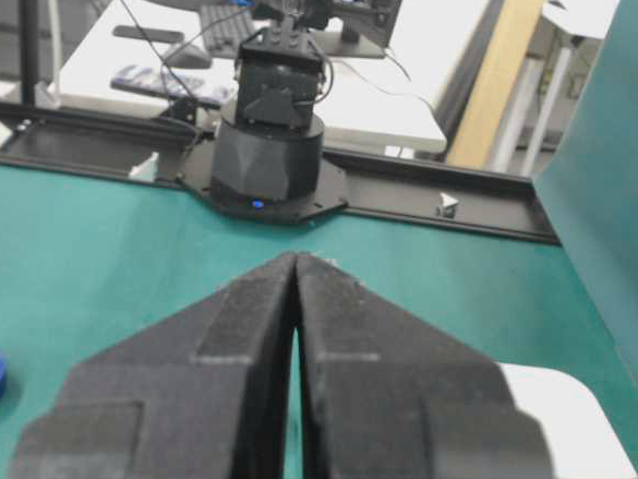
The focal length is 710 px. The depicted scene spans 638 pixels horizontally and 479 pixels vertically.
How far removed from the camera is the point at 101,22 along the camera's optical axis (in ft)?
4.356

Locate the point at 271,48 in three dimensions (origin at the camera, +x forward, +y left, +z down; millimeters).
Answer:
(691, 47, -186)

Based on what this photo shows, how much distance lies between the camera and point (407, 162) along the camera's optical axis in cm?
94.6

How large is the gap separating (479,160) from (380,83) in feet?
3.350

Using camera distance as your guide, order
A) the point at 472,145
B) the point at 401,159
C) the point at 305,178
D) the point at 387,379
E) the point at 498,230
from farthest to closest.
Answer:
the point at 472,145, the point at 401,159, the point at 498,230, the point at 305,178, the point at 387,379

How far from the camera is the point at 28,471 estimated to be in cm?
7.4

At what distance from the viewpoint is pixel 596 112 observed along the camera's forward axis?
804 millimetres

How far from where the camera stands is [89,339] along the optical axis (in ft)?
1.810

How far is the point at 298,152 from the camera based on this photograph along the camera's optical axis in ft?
2.416

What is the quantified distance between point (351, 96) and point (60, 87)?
51.8 cm

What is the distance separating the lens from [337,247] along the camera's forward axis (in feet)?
2.466

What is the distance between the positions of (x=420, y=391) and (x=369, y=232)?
28.04 inches

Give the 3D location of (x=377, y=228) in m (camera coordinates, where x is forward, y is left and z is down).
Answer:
(0.804, -0.067, -0.012)

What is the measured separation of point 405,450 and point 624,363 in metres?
0.662

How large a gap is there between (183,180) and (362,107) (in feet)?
1.907

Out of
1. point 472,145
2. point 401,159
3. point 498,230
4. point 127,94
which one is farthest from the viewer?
point 472,145

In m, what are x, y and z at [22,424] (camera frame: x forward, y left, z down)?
(0.470, 0.199, 0.125)

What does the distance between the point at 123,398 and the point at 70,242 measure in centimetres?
61.8

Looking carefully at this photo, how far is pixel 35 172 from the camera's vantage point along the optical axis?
762 mm

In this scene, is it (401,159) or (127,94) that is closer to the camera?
(401,159)

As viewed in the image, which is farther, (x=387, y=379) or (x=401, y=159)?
(x=401, y=159)

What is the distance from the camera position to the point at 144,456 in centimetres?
7.5

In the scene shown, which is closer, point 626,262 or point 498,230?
point 626,262
